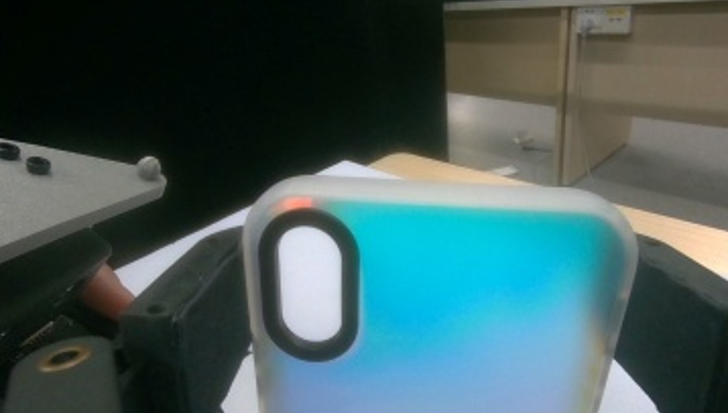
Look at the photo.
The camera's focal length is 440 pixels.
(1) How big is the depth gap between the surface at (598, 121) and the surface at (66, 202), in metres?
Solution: 1.62m.
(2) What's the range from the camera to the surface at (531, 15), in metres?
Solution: 1.54m.
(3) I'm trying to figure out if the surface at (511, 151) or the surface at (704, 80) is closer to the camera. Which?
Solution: The surface at (704, 80).
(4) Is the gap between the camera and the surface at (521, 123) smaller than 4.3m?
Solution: Yes.
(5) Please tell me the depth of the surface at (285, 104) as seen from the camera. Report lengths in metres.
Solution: 1.33m.
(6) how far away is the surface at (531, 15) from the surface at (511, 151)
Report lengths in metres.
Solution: 0.72m.
